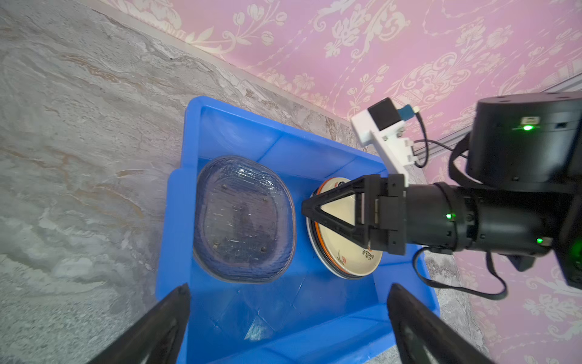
> To widen the gripper's gap from the cream plate seen at x=354, y=259, is a move to the left or to the right needed?
left
> Which way do you shift the gripper sideways to narrow the gap between it and the blue plastic bin seen at x=314, y=316?
right
> fingertips short of the blue plastic bin seen at x=314, y=316 after moving the gripper 0.054 m forward?
Yes
> Does forward motion of 0.3 m put the gripper's fingertips on the near side of the point level with the cream plate seen at x=354, y=259?
No
> Compared with the blue plastic bin seen at x=314, y=316, is the cream plate seen at x=354, y=259 down or up in the picture?
up
